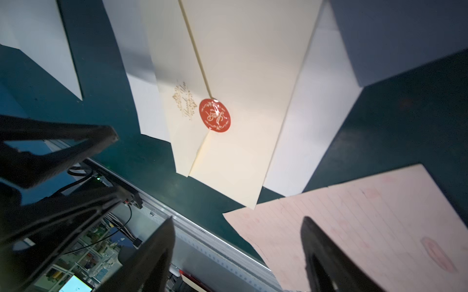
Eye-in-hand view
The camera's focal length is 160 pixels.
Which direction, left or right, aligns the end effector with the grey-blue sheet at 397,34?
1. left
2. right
2
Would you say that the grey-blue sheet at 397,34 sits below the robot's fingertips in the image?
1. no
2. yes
1
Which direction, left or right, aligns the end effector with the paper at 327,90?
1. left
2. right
2
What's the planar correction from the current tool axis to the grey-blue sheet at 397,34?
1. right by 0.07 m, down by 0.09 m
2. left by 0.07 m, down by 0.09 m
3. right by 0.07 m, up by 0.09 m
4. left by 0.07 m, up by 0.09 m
3
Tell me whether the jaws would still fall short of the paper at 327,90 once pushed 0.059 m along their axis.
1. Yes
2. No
2
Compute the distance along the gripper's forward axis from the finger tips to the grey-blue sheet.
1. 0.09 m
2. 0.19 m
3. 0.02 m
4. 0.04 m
3
